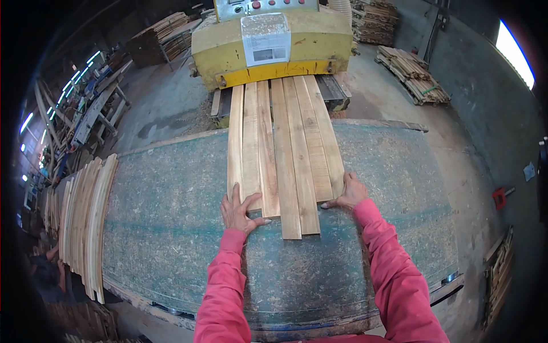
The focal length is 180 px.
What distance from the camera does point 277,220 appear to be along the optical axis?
515mm

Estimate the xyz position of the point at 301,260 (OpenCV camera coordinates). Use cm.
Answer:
(5.1, 22.7, 46.5)

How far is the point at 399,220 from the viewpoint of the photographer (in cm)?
49.3

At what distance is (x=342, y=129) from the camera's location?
0.65 meters

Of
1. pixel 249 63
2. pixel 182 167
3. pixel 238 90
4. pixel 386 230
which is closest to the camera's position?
pixel 386 230

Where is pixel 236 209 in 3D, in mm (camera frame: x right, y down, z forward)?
(-130, 77, 471)

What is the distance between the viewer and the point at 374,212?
40.2 centimetres

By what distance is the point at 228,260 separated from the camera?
0.37 m

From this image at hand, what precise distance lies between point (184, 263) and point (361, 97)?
2354 millimetres

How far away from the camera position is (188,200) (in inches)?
21.67

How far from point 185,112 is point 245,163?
201.3 cm

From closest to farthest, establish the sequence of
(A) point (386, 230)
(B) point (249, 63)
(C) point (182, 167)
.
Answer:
(A) point (386, 230), (C) point (182, 167), (B) point (249, 63)

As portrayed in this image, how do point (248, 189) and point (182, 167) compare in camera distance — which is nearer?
point (248, 189)

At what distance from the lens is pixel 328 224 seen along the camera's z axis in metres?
0.50

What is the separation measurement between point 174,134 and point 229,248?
191.9 centimetres

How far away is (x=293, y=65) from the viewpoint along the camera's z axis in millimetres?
717

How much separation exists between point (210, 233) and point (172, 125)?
81.09 inches

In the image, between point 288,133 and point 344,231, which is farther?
point 288,133

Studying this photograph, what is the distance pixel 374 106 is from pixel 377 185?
1.75 meters

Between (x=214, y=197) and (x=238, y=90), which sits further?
(x=238, y=90)

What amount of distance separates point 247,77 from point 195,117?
4.813 ft

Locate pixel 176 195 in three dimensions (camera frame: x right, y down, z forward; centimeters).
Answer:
(-39.3, 5.2, 55.7)

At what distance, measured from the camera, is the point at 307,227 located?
0.48 metres
